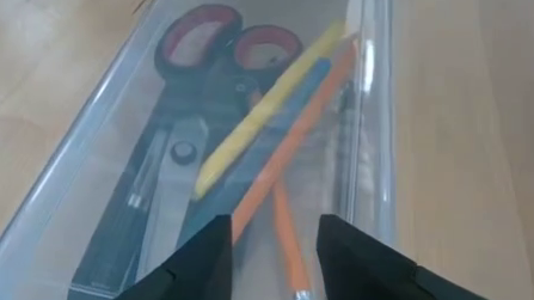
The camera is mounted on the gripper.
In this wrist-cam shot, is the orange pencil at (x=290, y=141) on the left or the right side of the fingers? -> right
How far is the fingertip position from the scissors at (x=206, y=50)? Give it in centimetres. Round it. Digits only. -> 15
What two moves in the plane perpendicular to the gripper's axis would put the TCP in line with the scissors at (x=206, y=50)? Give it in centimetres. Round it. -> 3 left / 5 up
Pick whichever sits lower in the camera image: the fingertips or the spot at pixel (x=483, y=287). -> The spot at pixel (x=483, y=287).
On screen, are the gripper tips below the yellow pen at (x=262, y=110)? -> Yep.
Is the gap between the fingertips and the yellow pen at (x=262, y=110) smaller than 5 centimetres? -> Nope.
